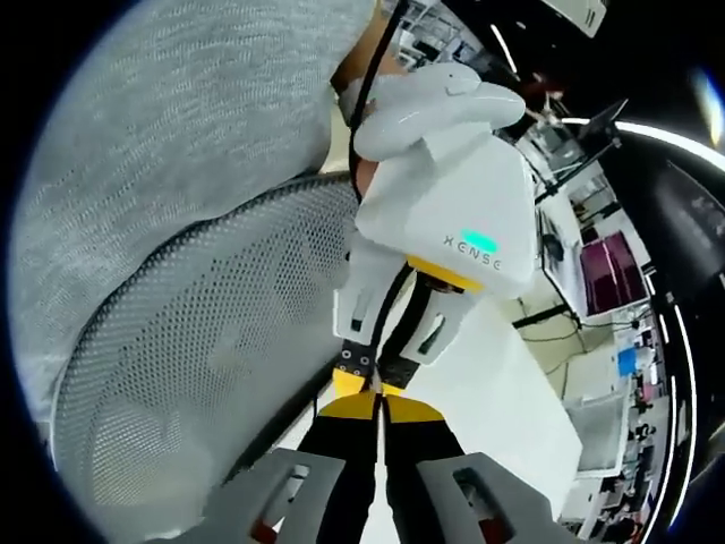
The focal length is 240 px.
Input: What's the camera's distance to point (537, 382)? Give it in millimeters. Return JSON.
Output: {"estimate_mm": 501}
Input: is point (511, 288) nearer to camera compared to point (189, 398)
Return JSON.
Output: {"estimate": true}
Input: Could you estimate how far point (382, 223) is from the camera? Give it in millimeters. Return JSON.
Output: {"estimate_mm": 70}
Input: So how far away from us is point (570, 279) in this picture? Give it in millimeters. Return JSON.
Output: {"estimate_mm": 545}
